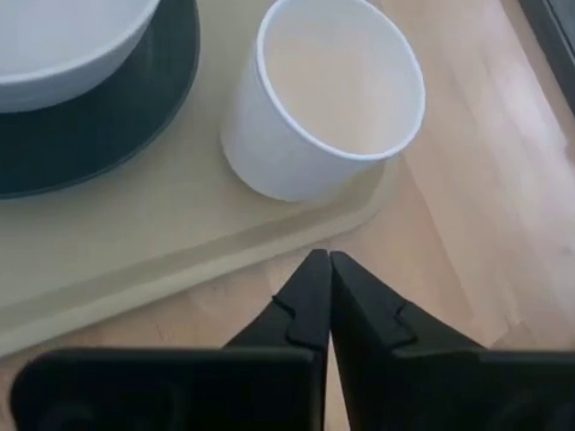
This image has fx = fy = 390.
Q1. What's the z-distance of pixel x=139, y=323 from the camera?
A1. Maybe 0.20 m.

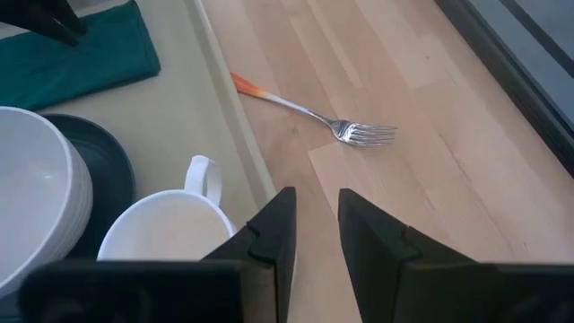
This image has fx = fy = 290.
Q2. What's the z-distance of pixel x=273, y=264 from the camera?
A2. Maybe 0.06 m.

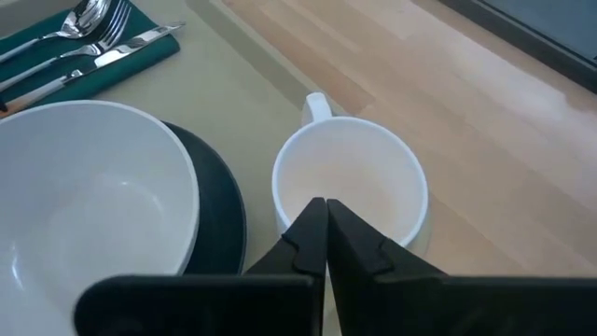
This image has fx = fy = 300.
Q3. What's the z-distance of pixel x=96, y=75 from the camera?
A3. Maybe 0.30 m.

